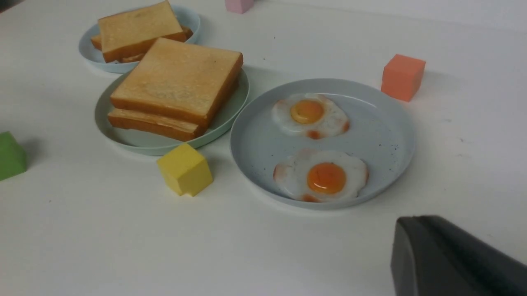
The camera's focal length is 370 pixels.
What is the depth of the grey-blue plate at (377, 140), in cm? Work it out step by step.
Physical size ≈ 18.5 cm
Edges: (230, 144), (415, 144)
Size in pixels = 415 − 230 = 185 px
Depth = focal length × physical size / size in pixels = 370 × 18.5 / 185 = 37.0 cm
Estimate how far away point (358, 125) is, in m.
0.410
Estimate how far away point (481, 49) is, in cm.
49.1
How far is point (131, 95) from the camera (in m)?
0.423
